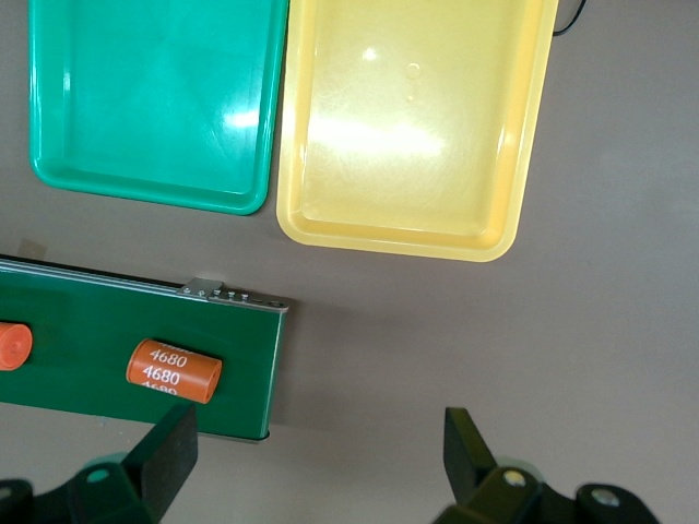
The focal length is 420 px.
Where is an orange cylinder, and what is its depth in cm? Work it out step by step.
Location: (166, 368)
Endpoints: (131, 358), (217, 383)
Size in the image = √((217 - 131)² + (383 - 358)²) = 90 px
Real size ≈ 8.9 cm
Distance = focal length · real size / size in the image = 420 · 8.9 / 90 = 41.5 cm
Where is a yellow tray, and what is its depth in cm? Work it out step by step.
Location: (413, 95)
Endpoints: (283, 113), (533, 131)
Size in the image = √((533 - 283)² + (131 - 113)²) = 251 px
Real size ≈ 26.3 cm
Distance = focal length · real size / size in the image = 420 · 26.3 / 251 = 44.0 cm
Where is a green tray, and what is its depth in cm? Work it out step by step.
Location: (154, 92)
Endpoints: (30, 106), (275, 106)
Size in the image = 275 - 30 = 245 px
Real size ≈ 25.3 cm
Distance = focal length · real size / size in the image = 420 · 25.3 / 245 = 43.4 cm
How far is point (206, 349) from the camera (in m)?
0.445
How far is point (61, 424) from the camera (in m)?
0.532
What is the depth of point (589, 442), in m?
0.549
